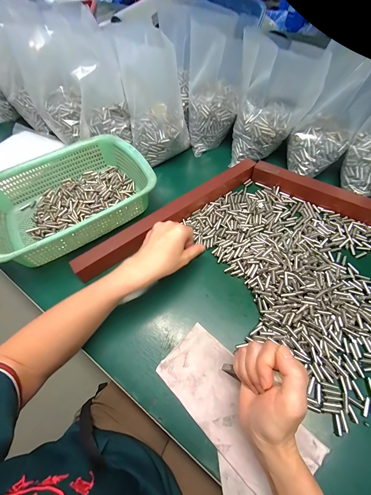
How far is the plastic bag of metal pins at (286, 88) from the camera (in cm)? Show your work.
Edge pixels: (248, 27), (232, 166)
Actual size ≈ 28.4 cm
Size in pixels = √((248 − 232)² + (166 − 27)²) = 140 px
Focal length ≈ 220 px
Depth = focal length × actual size / size in pixels = 220 × 28.4 / 140 = 44.6 cm
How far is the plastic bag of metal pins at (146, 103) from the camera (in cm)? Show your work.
Edge pixels: (139, 23), (164, 161)
Actual size ≈ 29.2 cm
Size in pixels = √((164 − 139)² + (161 − 23)²) = 140 px
Depth = focal length × actual size / size in pixels = 220 × 29.2 / 140 = 45.9 cm
